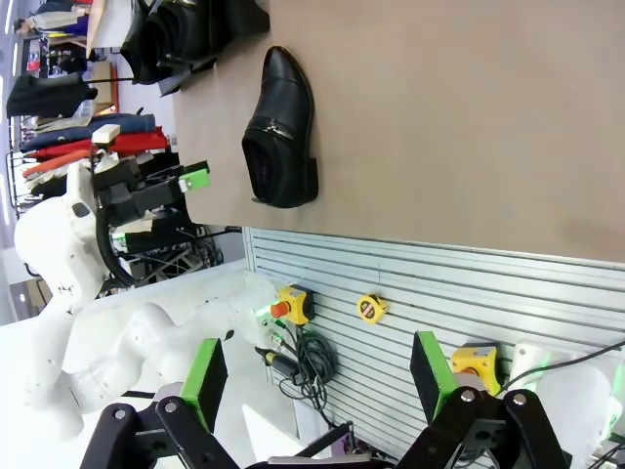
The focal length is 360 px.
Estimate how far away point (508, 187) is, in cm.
34.8
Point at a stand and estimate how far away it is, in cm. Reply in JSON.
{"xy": [186, 77], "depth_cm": 73.9}
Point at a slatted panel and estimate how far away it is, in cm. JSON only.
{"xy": [439, 283], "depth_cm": 60.1}
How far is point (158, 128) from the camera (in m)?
1.767
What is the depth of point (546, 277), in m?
0.446
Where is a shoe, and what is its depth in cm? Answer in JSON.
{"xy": [284, 132], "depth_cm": 51.7}
